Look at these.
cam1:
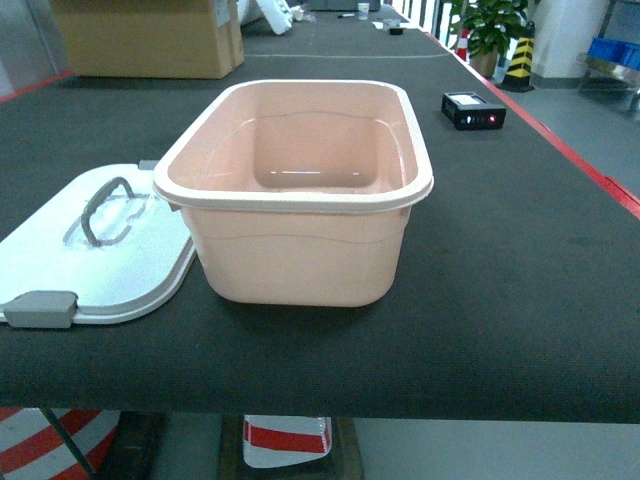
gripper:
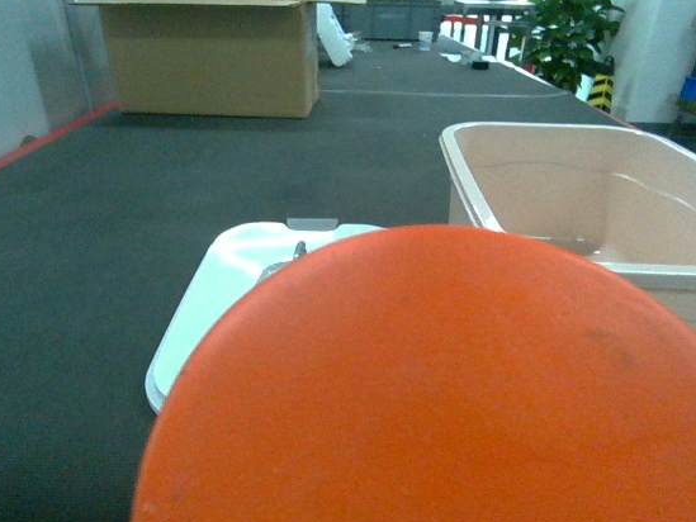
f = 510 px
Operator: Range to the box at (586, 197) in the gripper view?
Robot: 600 millimeters
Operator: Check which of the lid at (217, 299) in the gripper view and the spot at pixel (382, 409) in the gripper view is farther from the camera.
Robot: the lid at (217, 299) in the gripper view
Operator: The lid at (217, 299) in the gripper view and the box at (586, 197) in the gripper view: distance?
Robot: 434 millimeters
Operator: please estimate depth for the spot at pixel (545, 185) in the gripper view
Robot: 597 millimeters
